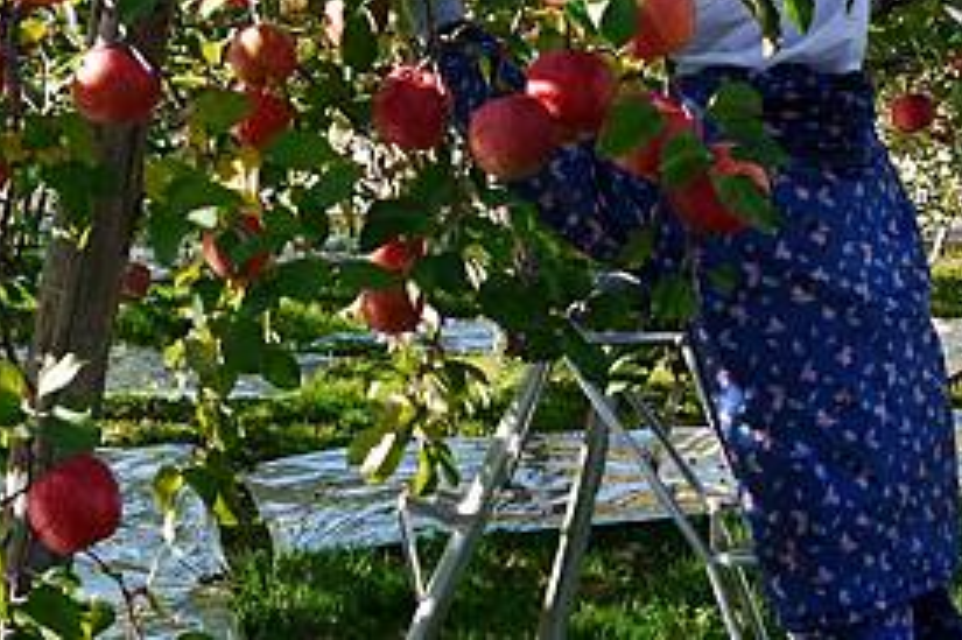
Prompt: Can you tell if the white cloth is closer to the camera than the red apple near x=708, y=201?
[A] No [B] Yes
Response: A

Prompt: Say how far the white cloth near x=732, y=12 is from the red apple near x=708, y=201.
[A] 0.30 metres [B] 0.90 metres [C] 1.56 metres [D] 0.52 metres
Response: B

Prompt: Let me check the distance from the surface at x=816, y=222 to the blue floral apron near x=795, y=347.
[A] 0.07 metres [B] 0.16 metres [C] 0.03 metres
Response: B

Prompt: Can you tell how far the blue floral apron is from the camera?
[A] 14.57 metres [B] 7.47 metres [C] 3.84 metres [D] 1.97 metres
Response: C

Prompt: How far off is the surface at x=816, y=222 from whoever took this picture?
[A] 3.86 metres [B] 0.88 metres [C] 1.84 metres
Response: A

Prompt: Estimate depth: the surface at x=841, y=29.
[A] 2.37 metres [B] 3.81 metres
Response: B

Prompt: How far does the surface at x=806, y=85 lie from the point of view of this shot?
[A] 5.93 metres [B] 3.84 metres
Response: B

